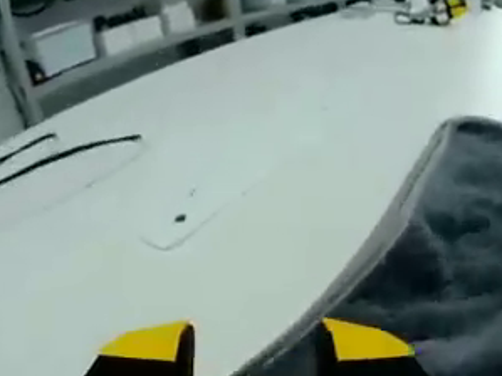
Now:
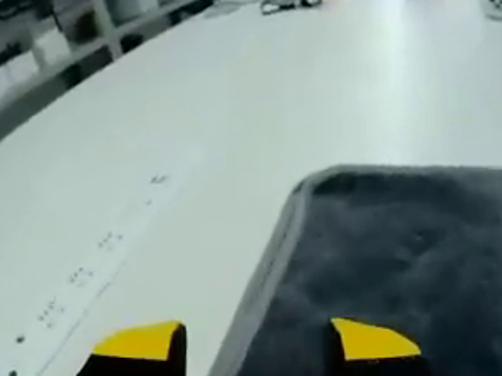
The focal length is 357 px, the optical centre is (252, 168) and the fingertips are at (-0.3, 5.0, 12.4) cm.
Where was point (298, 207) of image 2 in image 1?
[442, 140]
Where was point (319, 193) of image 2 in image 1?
[461, 131]
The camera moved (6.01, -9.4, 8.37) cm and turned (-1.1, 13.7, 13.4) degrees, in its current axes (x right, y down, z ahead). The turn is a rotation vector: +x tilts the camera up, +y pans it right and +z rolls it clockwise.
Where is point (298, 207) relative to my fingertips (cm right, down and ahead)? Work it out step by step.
Same point in image 1: (442, 140)
Lens distortion: too large to triangulate
Estimated depth ≈ 25.0 cm
Right of the camera = (x − centre x) × depth / focal length = (298 − 252) × 25.0 / 357 = 3.2 cm
Down from the camera = (y − centre y) × depth / focal length = (207 − 168) × 25.0 / 357 = 2.7 cm
Offset = (right, down, depth) − fingertips = (3.2, 2.7, 25.0) − (-0.3, 5.0, 12.4) = (3.5, -2.3, 12.6) cm
Is that point where the fingertips would close? no
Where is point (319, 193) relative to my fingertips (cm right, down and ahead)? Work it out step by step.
Same point in image 1: (461, 131)
Lens distortion: too large to triangulate
Estimated depth ≈ 25.4 cm
Right of the camera = (x − centre x) × depth / focal length = (319 − 252) × 25.4 / 357 = 4.8 cm
Down from the camera = (y − centre y) × depth / focal length = (193 − 168) × 25.4 / 357 = 1.8 cm
Offset = (right, down, depth) − fingertips = (4.8, 1.8, 25.4) − (-0.3, 5.0, 12.4) = (5.1, -3.2, 13.0) cm
Is that point where the fingertips would close? no
